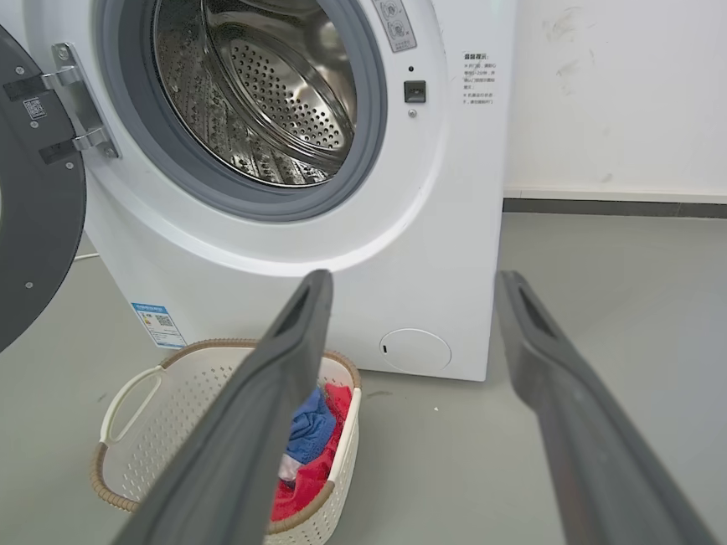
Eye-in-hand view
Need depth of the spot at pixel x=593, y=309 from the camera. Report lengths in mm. I'd say 798 millimeters.
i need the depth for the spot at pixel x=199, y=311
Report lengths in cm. Around 71 centimeters.
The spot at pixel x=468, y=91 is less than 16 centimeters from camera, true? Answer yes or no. No.
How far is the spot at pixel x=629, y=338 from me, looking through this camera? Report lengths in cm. Estimated at 73 centimeters.
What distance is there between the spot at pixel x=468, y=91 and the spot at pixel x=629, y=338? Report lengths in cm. Roughly 60 centimeters in a straight line.
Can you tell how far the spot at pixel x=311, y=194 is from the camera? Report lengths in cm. Depth: 53 centimeters.
